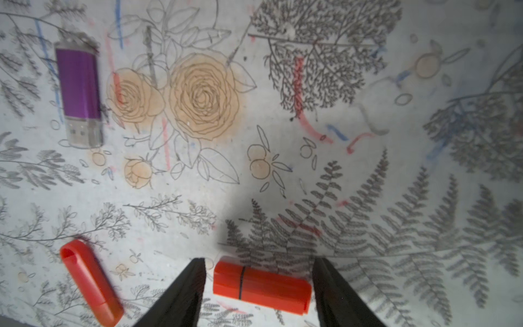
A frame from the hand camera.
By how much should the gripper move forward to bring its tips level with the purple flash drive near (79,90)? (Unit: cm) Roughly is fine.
Something like 4cm.
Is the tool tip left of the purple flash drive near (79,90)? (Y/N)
N.
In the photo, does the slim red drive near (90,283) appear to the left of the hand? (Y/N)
Y.
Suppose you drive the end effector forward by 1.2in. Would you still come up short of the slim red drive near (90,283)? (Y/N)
N.
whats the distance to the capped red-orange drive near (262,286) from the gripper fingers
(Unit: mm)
Around 16mm, I'd say.
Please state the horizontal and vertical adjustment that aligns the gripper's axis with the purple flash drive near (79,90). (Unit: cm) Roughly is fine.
Move the gripper 9cm left and 8cm up.
